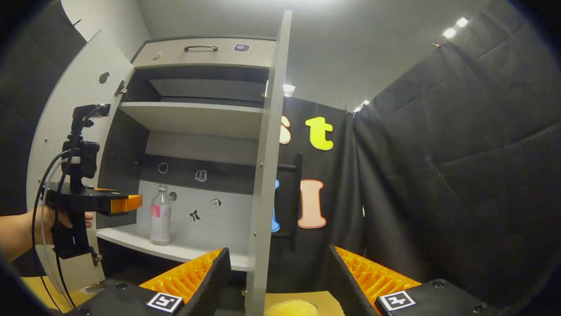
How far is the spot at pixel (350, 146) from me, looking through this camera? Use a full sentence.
The spot at pixel (350, 146) lies at roughly 1.292 meters from the camera.
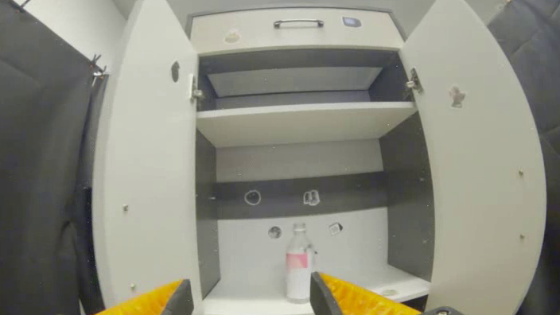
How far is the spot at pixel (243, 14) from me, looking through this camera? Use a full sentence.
The spot at pixel (243, 14) lies at roughly 0.595 meters from the camera.
